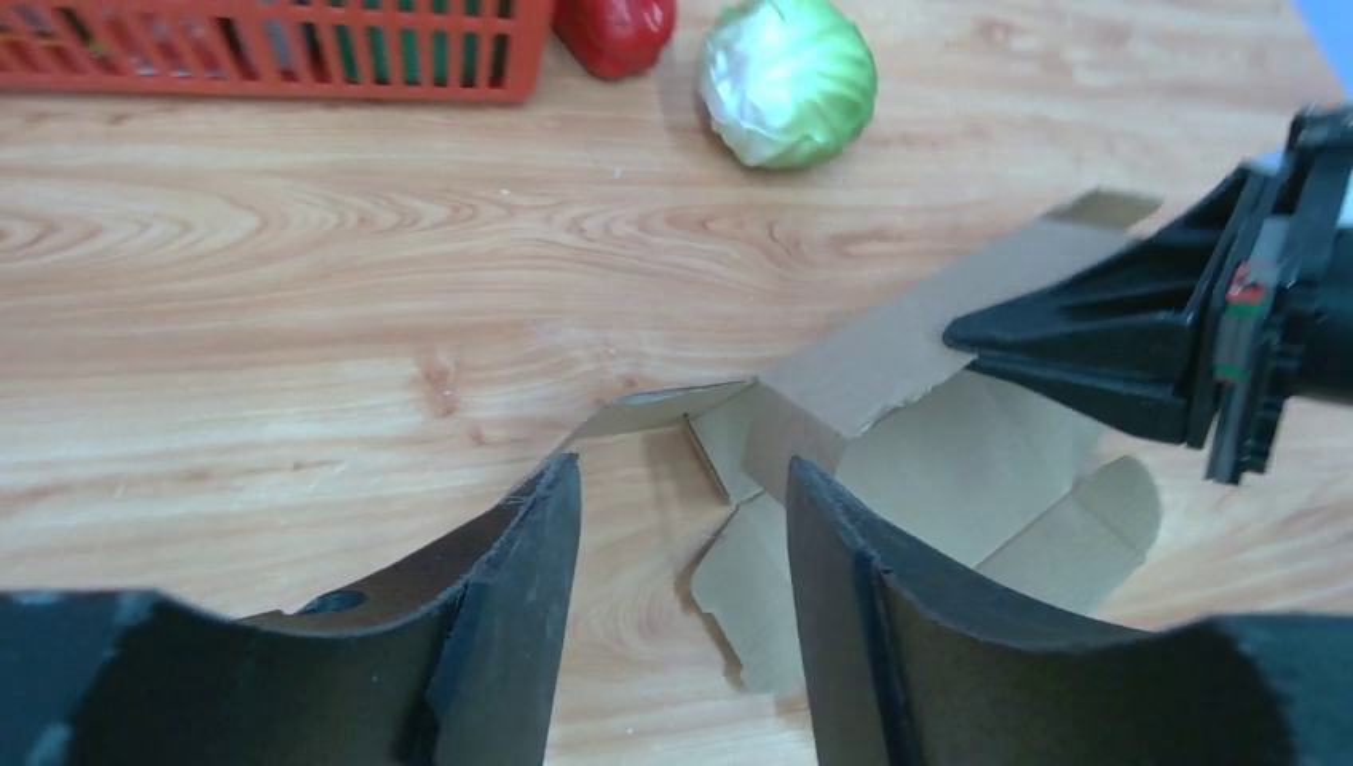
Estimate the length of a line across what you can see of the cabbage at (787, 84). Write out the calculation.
True size ≈ 9.6 cm
Edge pixels: (699, 84), (876, 84)
Apparent size = 876 − 699 = 177 px
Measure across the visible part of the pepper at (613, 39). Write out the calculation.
True size ≈ 6.6 cm
Edge pixels: (560, 39), (669, 39)
Apparent size = 669 − 560 = 109 px
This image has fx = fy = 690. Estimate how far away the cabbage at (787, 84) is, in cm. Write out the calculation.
Distance = focal length × true size ÷ apparent size = 690 × 9.6 ÷ 177 = 37.4 cm
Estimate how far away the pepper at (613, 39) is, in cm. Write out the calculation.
Distance = focal length × true size ÷ apparent size = 690 × 6.6 ÷ 109 = 41.8 cm
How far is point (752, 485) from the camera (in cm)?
34.2
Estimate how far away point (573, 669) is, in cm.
29.3
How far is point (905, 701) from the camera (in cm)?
6.9
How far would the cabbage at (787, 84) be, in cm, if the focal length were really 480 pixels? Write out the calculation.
Distance = focal length × true size ÷ apparent size = 480 × 9.6 ÷ 177 = 26.0 cm
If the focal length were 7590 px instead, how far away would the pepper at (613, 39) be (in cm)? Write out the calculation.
Distance = focal length × true size ÷ apparent size = 7590 × 6.6 ÷ 109 = 459.6 cm
